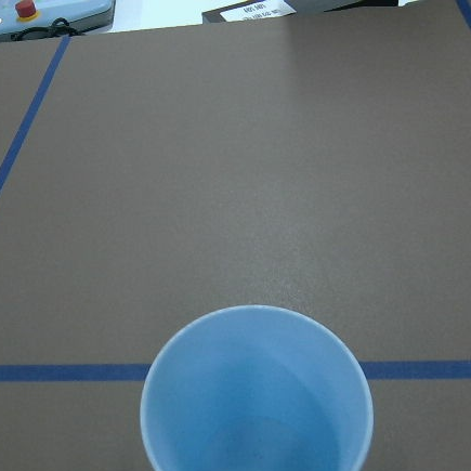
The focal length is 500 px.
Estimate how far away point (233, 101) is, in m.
0.419
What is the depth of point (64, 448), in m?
0.246
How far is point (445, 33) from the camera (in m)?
0.448
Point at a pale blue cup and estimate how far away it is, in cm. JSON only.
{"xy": [257, 417], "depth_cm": 23.7}
